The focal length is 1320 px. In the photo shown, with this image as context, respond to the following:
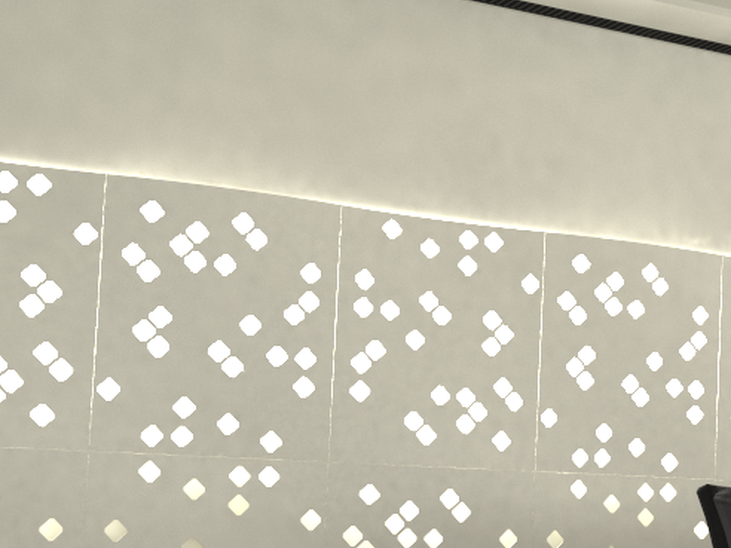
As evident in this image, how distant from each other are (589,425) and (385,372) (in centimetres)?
63

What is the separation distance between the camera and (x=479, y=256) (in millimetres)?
3526

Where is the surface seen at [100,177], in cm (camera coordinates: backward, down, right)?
(-314, -22, -62)

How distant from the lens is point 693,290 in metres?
3.76

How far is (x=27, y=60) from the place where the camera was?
3.17 meters

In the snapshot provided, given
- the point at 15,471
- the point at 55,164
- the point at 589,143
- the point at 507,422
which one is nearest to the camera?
the point at 15,471

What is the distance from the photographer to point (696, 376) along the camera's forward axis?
12.3 ft

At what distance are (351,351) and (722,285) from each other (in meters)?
1.18

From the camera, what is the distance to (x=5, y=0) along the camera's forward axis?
3.17 meters

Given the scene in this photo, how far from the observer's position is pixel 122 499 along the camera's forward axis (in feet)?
10.1

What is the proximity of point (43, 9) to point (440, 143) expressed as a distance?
1.06 meters

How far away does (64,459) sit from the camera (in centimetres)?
303

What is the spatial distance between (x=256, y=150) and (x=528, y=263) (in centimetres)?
79

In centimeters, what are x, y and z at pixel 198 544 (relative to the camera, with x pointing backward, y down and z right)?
(-319, 66, -41)

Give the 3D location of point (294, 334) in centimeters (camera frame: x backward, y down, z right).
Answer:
(-329, 15, -18)

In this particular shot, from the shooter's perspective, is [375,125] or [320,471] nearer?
[320,471]

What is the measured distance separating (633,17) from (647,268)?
2.30 feet

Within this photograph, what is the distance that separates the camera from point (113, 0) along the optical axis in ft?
10.7

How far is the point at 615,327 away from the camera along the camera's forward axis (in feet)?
12.0

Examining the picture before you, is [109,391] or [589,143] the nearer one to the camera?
[109,391]

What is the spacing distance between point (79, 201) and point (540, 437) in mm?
1351

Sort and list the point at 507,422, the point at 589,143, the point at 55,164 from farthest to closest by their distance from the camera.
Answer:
the point at 589,143, the point at 507,422, the point at 55,164

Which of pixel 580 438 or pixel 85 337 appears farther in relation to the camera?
pixel 580 438
